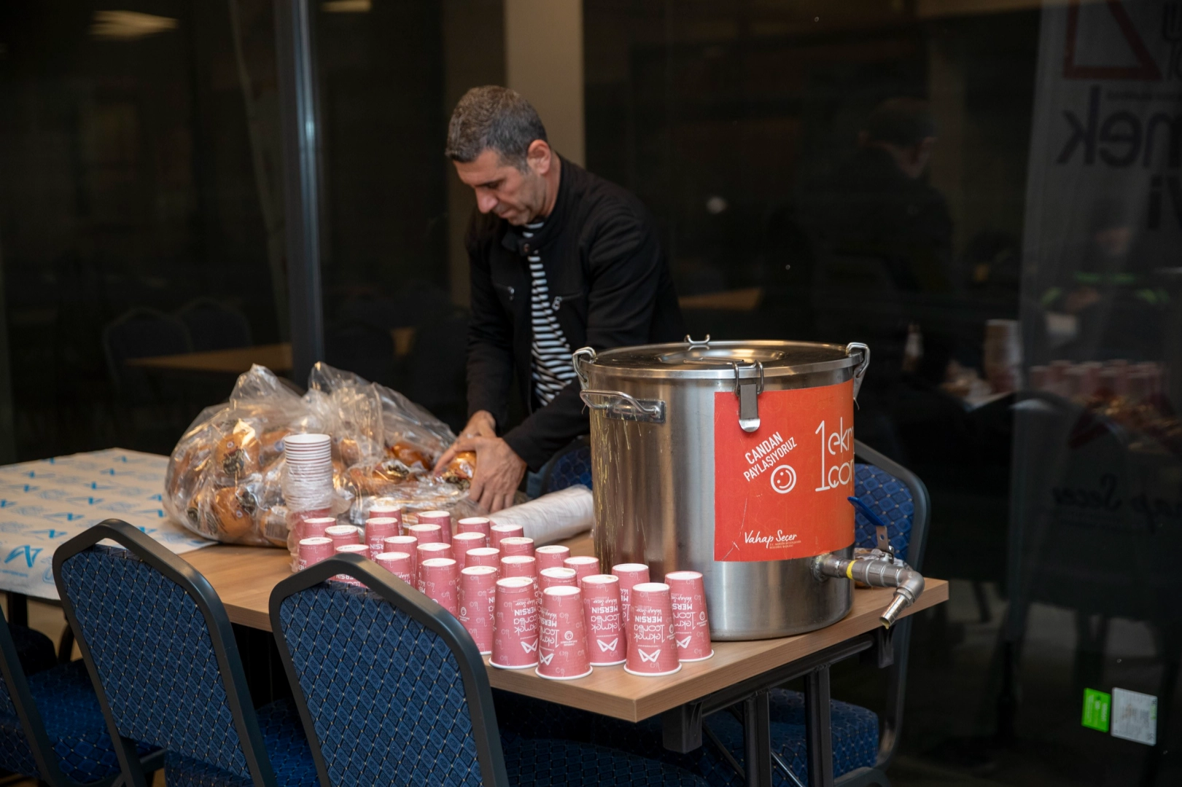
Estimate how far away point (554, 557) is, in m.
1.604
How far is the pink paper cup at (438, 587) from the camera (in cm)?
154.9
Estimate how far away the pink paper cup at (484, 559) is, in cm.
159.5
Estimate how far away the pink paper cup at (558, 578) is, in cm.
149.9
